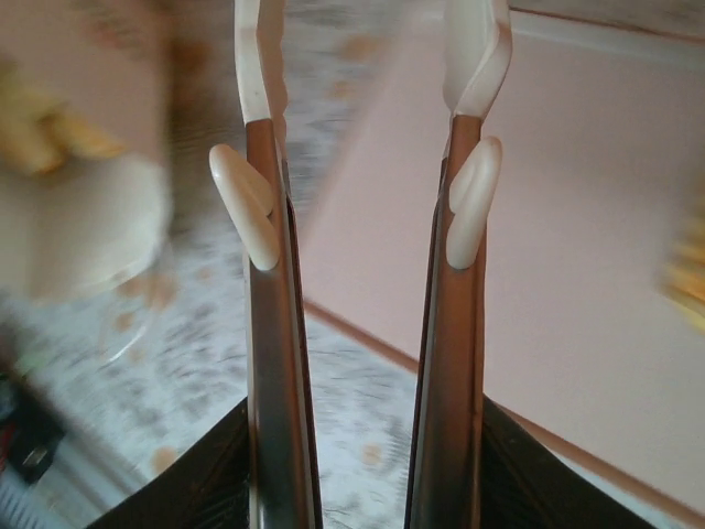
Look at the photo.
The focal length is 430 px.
the depth at the point at column 368, row 327? Give it in metres. Return JSON.

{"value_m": 0.328}

Please report the distance between the lens and the point at column 606, row 169. Give it in metres. Return JSON.

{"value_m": 0.283}

the depth at the point at column 96, row 300? Give it in metres. Return JSON.

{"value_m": 0.442}

depth of the point at column 371, row 116
Give it in metres. Return JSON.

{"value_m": 0.352}

Along the viewing direction, how far away is the point at column 131, row 311? Give it in metres. Return JSON.

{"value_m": 0.422}

